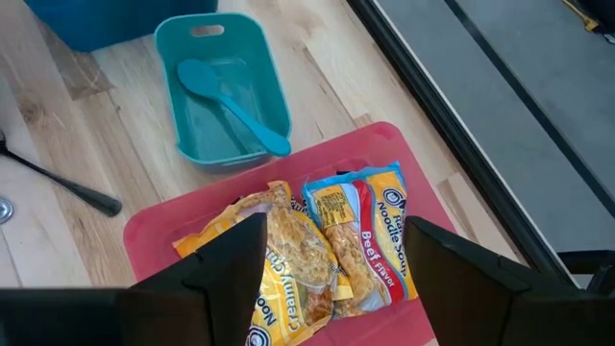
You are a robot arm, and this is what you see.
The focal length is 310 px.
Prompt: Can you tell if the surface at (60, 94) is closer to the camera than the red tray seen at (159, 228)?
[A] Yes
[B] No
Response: B

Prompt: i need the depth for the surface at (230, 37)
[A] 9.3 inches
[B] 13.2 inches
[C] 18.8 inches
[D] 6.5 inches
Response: B

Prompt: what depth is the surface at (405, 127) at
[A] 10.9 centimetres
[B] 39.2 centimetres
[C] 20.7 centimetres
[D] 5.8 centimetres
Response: B

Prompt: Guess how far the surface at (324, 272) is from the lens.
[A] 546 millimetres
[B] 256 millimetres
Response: B

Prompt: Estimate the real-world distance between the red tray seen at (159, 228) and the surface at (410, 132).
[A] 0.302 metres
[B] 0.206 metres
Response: A

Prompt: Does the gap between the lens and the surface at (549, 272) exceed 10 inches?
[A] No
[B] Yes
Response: B

